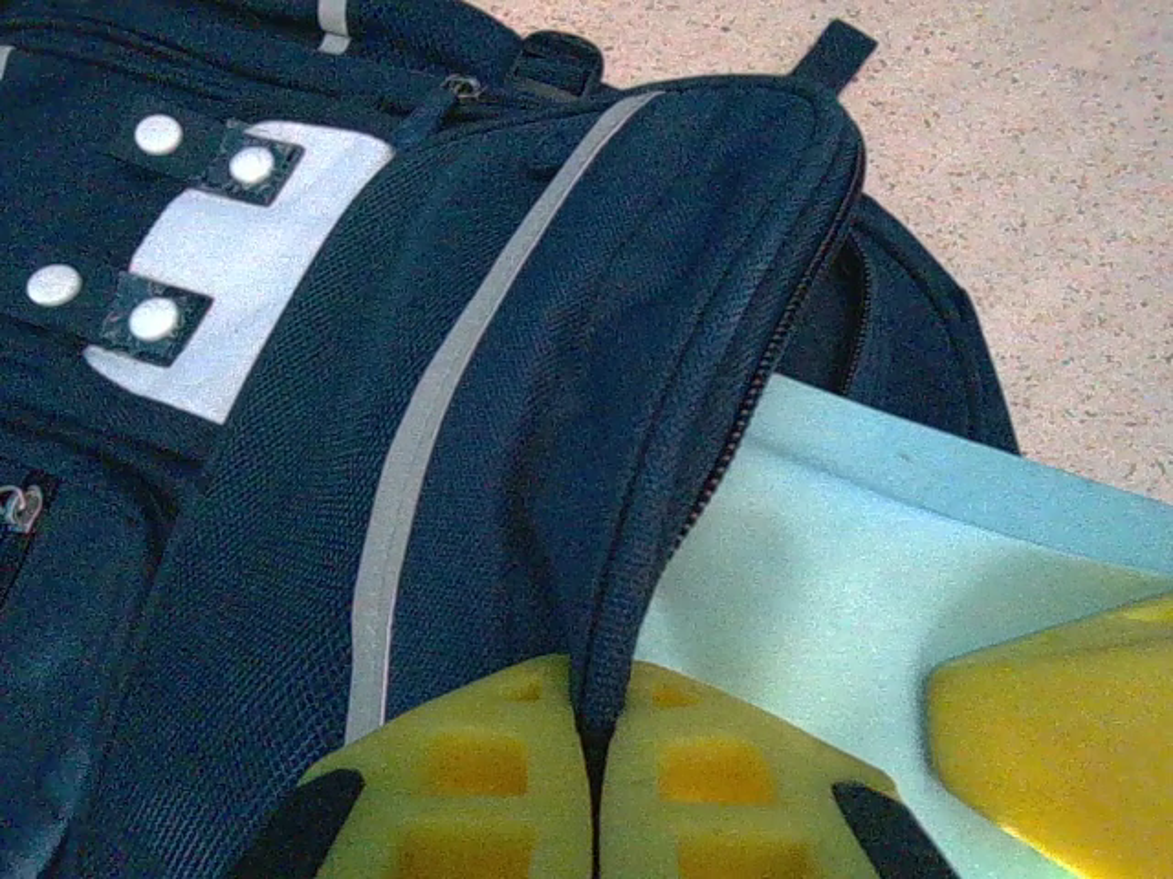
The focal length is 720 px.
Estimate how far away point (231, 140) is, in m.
0.22
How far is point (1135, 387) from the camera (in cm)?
29.8
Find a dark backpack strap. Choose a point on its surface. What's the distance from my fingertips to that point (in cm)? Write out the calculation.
Where the fingertips would meet: at (596, 700), depth ~ 9.3 cm
Dark backpack strap: at (836, 55), depth ~ 33.5 cm
Forward = object depth - fingertip depth = 33.5 - 9.3 = 24.2 cm
Right of the fingertips ~ 11.7 cm
Down from the fingertips ~ -21.6 cm
Straight-line distance = sqrt(forward**2 + right**2 + down**2) = sqrt(24.2**2 + 11.7**2 + (-21.6)**2) = 34.5 cm
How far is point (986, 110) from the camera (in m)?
0.33
